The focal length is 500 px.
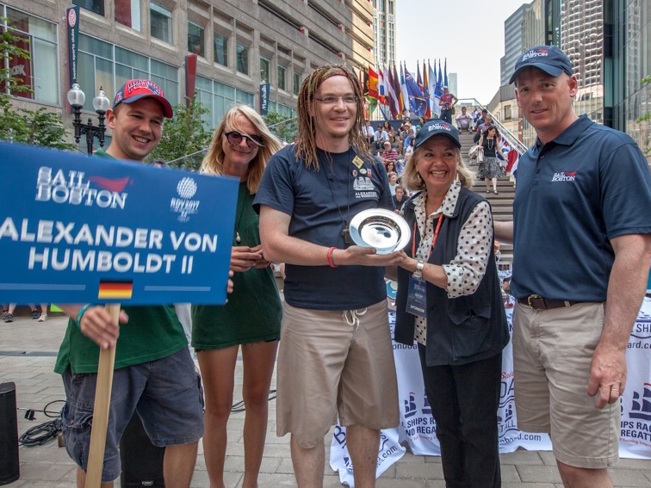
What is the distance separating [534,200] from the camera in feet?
6.71

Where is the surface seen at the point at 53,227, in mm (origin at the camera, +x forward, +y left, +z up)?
(1503, 782, 48)

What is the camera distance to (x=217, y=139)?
9.38 ft

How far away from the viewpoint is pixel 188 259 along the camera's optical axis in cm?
171

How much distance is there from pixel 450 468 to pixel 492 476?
0.77 ft

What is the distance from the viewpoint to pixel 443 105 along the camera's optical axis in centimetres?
2663

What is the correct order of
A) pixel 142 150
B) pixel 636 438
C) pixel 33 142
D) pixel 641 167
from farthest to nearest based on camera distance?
pixel 33 142 > pixel 636 438 > pixel 142 150 > pixel 641 167

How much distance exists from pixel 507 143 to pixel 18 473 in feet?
54.4

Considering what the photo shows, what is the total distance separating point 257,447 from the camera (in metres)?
2.84

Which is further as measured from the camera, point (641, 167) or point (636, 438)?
point (636, 438)

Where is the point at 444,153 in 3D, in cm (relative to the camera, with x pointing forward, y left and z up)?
(239, -58, 44)

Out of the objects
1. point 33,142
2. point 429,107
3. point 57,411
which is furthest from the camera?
point 429,107

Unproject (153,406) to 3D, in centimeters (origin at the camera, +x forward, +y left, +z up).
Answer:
(226, 75, -71)

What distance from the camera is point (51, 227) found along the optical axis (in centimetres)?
150

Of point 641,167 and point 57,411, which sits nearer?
point 641,167

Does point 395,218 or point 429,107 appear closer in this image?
point 395,218

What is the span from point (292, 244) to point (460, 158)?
3.18 ft

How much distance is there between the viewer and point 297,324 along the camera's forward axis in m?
2.37

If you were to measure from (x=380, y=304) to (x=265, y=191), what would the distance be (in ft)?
2.62

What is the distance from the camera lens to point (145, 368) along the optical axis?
2.17 metres

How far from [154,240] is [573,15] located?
82.4 meters

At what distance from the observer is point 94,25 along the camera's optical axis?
2310 centimetres

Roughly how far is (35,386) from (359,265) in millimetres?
4470
